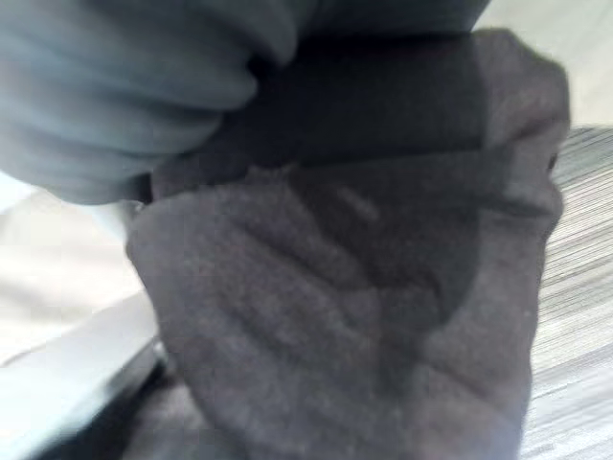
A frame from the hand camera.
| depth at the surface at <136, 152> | 72 millimetres. |
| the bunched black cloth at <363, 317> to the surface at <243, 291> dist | 31 millimetres. |
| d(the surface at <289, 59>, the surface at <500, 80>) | 62 millimetres. |
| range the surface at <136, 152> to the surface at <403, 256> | 74 millimetres. |
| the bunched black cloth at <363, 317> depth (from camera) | 74 millimetres. |
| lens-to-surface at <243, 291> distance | 74 millimetres. |
